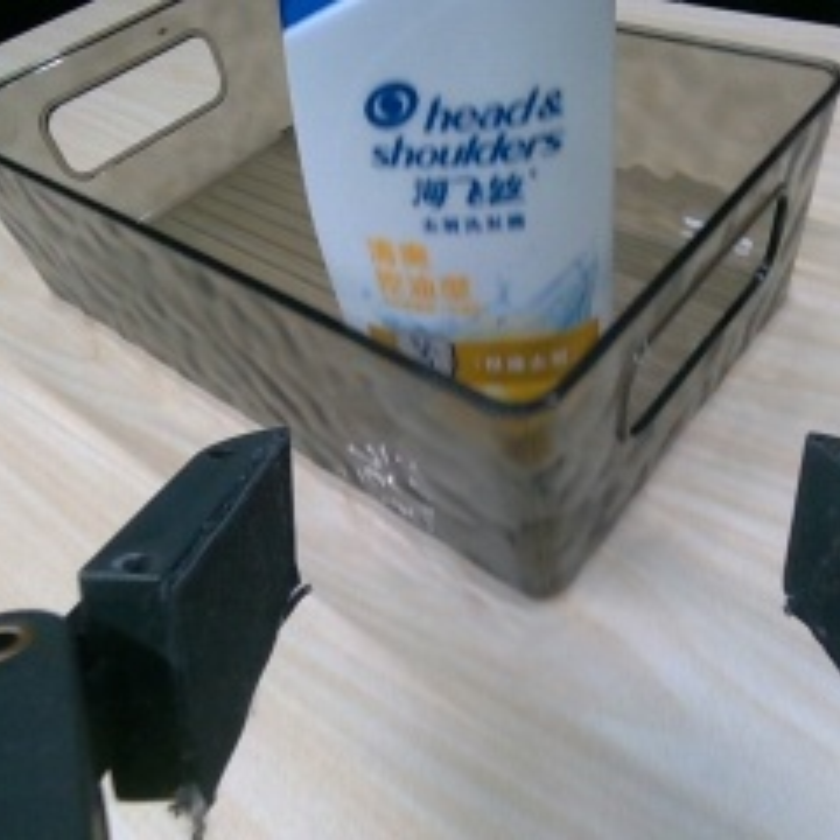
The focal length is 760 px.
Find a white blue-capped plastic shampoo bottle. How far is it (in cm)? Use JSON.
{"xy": [449, 92], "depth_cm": 12.0}
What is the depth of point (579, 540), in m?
0.19
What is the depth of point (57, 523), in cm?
23.7
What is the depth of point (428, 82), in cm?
12.0
